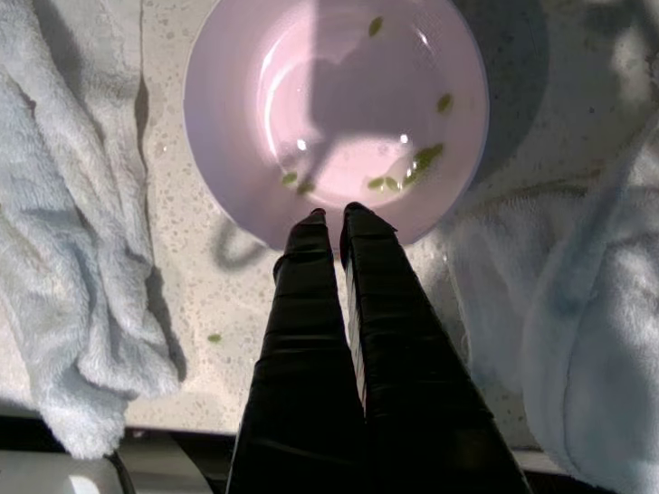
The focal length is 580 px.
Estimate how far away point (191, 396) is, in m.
0.35
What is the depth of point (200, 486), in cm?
35.3
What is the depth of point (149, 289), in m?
0.33
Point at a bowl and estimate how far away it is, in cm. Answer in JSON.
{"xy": [333, 80], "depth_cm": 26.0}
